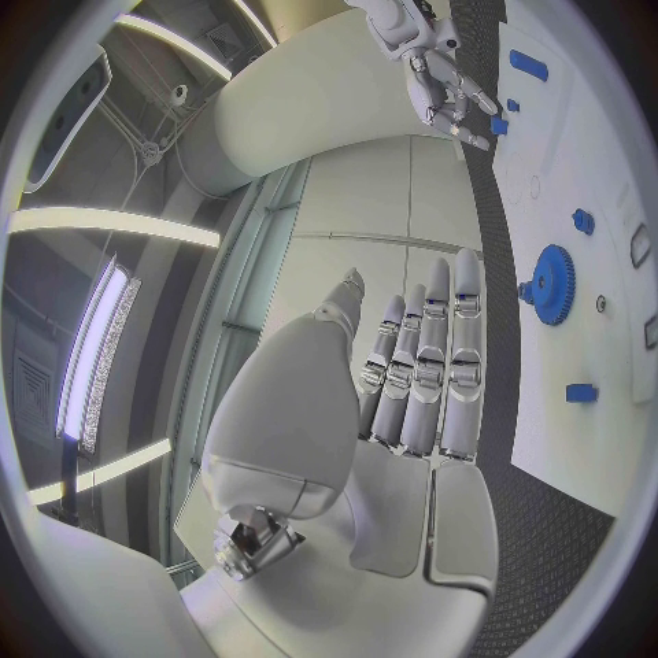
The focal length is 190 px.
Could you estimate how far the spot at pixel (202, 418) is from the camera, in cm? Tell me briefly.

160 centimeters from the camera.

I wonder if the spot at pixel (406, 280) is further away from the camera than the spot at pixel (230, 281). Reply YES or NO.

NO

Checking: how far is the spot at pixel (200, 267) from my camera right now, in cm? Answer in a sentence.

That's 159 centimeters.

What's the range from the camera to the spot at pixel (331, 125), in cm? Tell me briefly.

119 centimeters from the camera.

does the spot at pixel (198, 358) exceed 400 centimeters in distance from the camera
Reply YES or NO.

NO

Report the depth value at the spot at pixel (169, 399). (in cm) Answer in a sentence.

It's roughly 134 centimeters from the lens.

